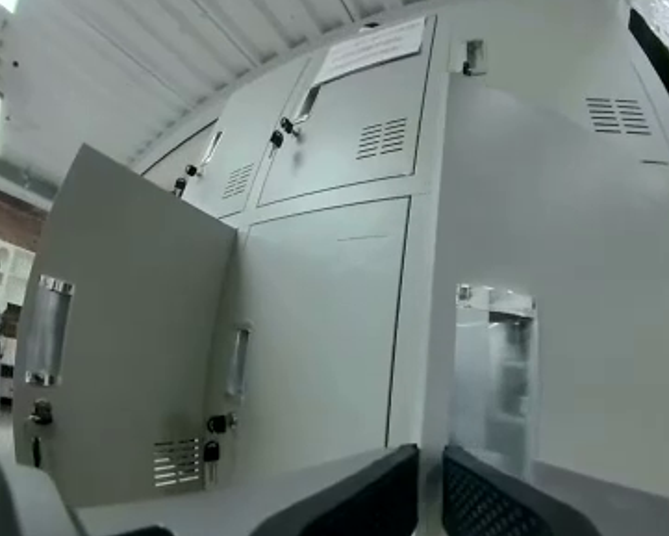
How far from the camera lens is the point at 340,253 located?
0.333m

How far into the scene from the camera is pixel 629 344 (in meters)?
0.105

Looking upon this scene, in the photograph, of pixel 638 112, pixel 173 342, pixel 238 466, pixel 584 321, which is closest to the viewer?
pixel 584 321

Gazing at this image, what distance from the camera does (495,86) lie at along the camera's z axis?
0.981 ft

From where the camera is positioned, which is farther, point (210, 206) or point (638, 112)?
point (210, 206)

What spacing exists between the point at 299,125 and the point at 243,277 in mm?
277

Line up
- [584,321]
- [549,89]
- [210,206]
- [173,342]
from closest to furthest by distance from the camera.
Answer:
[584,321], [549,89], [173,342], [210,206]

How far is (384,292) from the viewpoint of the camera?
0.281m

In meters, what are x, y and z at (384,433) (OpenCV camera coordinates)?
(0.039, 0.152, 0.230)

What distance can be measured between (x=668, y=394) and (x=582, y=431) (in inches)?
3.18

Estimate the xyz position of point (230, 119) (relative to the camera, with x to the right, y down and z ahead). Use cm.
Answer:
(-27.1, -36.6, 70.3)

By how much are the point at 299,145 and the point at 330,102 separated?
0.095m

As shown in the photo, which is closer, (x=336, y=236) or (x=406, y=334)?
(x=406, y=334)

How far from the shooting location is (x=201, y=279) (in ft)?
1.390

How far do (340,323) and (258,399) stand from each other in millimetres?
149

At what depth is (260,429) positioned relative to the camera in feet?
1.050

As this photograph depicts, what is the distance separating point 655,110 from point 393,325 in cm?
39.8

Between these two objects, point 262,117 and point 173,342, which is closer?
point 173,342

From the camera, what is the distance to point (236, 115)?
0.692 meters

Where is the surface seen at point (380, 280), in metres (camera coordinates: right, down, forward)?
(0.047, 0.013, 0.288)

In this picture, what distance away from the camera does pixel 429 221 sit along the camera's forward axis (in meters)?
0.280

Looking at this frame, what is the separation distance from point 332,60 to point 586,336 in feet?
2.167

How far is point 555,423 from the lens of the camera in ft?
0.350
